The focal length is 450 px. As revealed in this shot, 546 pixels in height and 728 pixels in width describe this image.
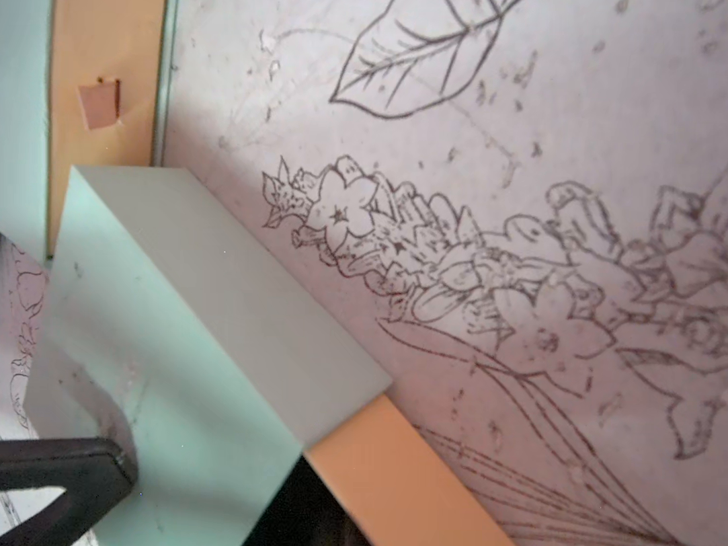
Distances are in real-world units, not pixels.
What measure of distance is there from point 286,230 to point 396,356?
4.4 centimetres

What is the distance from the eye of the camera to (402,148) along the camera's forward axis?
0.103 meters

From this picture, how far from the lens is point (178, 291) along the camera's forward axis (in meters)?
0.098

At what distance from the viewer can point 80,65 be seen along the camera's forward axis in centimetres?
11.6

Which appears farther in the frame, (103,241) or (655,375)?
(103,241)

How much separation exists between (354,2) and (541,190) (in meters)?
0.058

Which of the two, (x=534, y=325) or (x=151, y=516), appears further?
(x=151, y=516)

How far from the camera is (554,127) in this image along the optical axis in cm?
8.7

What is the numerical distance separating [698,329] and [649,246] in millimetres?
15

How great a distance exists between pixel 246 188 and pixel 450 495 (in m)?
0.091

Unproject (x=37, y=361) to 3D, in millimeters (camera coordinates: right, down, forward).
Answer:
(-103, 26, 137)

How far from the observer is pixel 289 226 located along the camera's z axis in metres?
0.123

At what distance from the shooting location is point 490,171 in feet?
0.307

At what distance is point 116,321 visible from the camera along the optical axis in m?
0.111

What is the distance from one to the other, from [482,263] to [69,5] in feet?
0.379

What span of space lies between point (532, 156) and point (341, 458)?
6.6cm

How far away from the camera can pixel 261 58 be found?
0.120m

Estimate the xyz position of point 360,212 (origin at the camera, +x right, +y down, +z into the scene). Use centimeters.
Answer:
(-0.1, -1.4, 11.1)

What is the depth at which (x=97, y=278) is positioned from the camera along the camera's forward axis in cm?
11.3

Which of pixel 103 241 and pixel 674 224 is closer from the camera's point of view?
pixel 674 224

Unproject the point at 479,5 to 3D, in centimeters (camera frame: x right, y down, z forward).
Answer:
(2.2, -4.9, 9.0)
